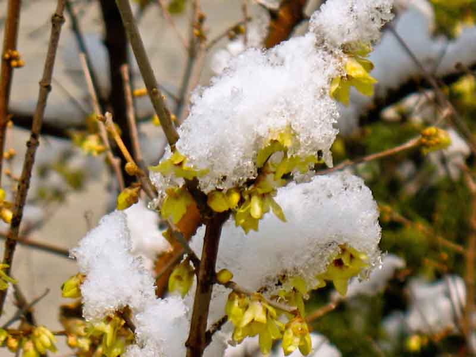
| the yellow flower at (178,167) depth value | 35.2cm |
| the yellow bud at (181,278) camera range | 38.6cm |
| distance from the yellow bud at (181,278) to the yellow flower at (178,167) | 5.6cm |
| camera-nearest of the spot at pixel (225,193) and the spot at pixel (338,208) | the spot at pixel (225,193) |
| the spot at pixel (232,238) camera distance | 42.7cm |
